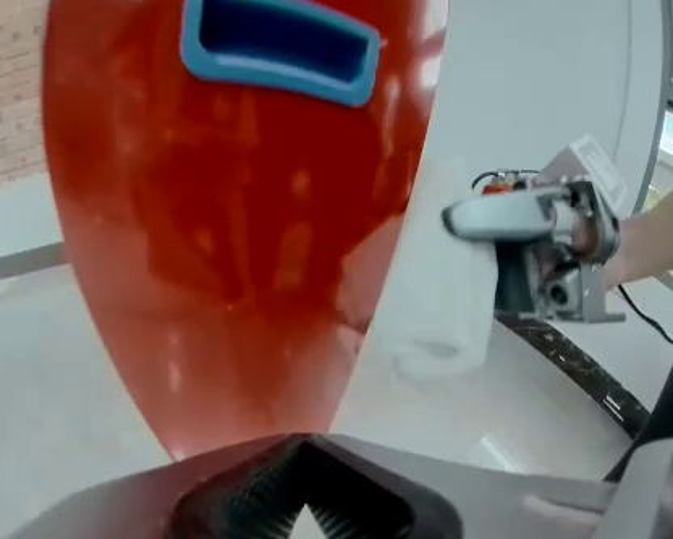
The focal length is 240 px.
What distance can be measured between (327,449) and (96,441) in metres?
0.412

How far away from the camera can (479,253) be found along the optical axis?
0.513 feet

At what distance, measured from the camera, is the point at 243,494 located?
0.050 metres

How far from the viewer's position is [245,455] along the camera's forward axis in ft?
0.228

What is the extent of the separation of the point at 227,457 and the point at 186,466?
1.6 cm

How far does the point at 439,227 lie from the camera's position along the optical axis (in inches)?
6.38

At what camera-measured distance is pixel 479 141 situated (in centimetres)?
80.9

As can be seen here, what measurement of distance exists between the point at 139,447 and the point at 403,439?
0.418 meters

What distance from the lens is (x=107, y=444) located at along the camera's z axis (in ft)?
0.674

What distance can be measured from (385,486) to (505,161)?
98.8cm

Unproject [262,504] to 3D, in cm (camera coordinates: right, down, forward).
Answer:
(-2.3, 8.0, 5.8)

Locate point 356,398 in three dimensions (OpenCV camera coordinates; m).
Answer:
(0.041, 0.230, 0.400)

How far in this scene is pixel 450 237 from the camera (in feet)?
0.522

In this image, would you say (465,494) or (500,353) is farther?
(500,353)

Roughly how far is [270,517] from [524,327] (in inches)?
36.34

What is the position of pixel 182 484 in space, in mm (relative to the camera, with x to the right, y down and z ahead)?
(-44, 62, 45)

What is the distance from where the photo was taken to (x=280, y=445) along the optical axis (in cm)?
8.2

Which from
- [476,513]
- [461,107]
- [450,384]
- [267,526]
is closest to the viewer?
[476,513]

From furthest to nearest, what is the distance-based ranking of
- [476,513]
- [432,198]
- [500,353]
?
[500,353], [432,198], [476,513]

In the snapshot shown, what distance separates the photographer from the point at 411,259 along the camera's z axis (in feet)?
0.505

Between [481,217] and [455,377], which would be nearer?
[481,217]

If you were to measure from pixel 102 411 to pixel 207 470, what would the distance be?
419 millimetres

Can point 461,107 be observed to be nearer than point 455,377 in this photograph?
No
